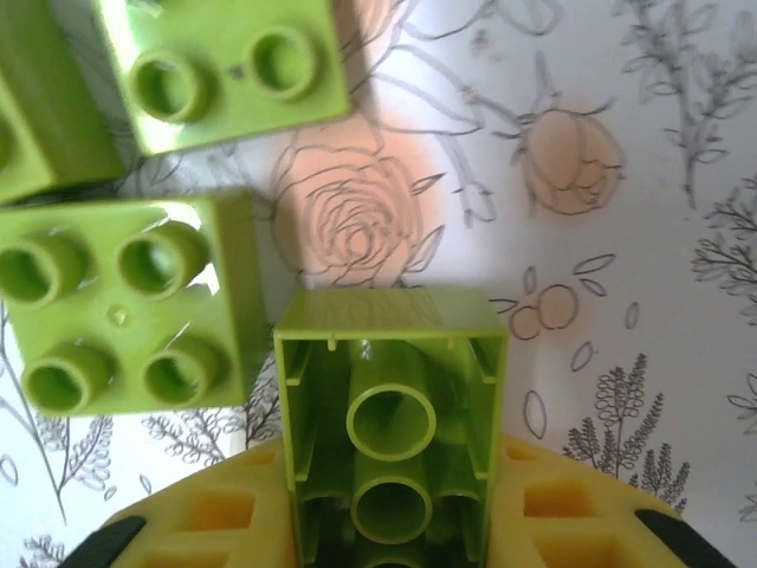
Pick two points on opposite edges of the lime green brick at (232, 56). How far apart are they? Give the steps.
Real size ≈ 3.1 cm
Edges: (118, 78), (336, 37)
Size in the image = √((336 − 118)² + (78 − 37)²) = 222 px
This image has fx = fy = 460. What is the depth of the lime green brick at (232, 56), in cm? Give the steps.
Depth = focal length × real size / size in the image = 460 × 3.1 / 222 = 6.4 cm
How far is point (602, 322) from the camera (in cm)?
8.8
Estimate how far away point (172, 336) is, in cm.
6.6
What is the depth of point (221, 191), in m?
0.076
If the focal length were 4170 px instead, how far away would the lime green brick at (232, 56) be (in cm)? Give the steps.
Depth = focal length × real size / size in the image = 4170 × 3.1 / 222 = 58.2 cm
